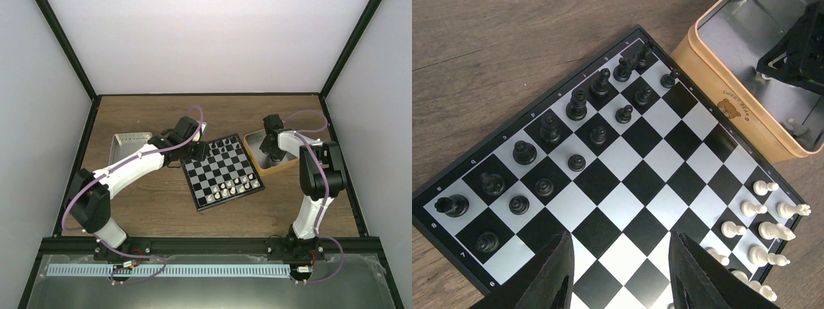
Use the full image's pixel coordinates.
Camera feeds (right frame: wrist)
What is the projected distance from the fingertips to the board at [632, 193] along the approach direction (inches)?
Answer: For the fingertips to be even with the board at [632, 193], the arm must advance 5 inches.
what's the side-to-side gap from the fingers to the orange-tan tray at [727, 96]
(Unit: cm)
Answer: The lateral offset of the orange-tan tray at [727, 96] from the gripper fingertips is 11 centimeters to the right.
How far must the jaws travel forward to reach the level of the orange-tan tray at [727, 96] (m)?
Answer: The remaining forward travel before the fingers are even with the orange-tan tray at [727, 96] is 0.20 meters.
